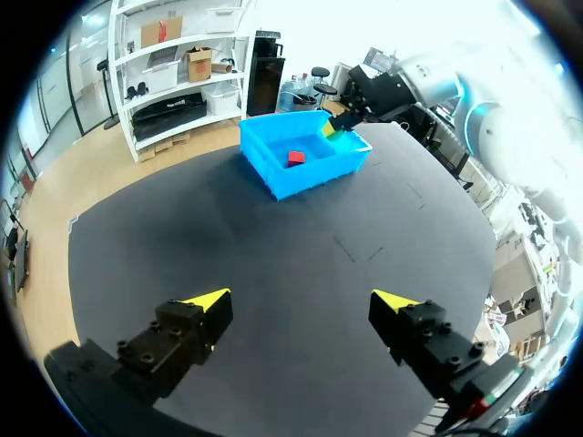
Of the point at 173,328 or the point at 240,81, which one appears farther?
the point at 240,81

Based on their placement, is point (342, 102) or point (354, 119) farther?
point (342, 102)

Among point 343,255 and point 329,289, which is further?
point 343,255

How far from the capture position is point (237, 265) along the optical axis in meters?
0.249

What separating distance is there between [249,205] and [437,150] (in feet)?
6.183

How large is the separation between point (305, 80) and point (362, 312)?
7.949 feet

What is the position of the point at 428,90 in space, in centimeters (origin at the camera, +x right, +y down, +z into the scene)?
(19.5, -20.1, 18.9)

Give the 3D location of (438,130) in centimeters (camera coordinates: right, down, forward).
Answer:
(184.8, -123.3, 184.5)

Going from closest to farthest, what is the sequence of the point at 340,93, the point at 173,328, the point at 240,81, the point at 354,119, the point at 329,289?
the point at 173,328
the point at 329,289
the point at 354,119
the point at 240,81
the point at 340,93

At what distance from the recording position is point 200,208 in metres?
0.284

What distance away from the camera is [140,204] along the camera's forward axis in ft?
0.833

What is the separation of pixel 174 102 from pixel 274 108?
3.618 ft

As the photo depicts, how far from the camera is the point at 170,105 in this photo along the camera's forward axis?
1.159 m

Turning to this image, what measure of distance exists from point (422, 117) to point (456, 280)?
1.767 m

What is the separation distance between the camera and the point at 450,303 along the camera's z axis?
276mm

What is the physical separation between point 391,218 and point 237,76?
64.24 inches

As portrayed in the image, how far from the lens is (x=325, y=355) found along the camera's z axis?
204 mm

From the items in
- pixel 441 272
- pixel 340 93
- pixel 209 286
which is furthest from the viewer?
pixel 340 93

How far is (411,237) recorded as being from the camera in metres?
0.345

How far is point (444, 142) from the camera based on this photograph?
187.2 centimetres

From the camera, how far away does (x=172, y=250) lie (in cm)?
23.5

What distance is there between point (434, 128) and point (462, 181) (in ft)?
1.900

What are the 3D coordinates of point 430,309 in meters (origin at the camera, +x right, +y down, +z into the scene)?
(0.060, 0.040, 0.067)
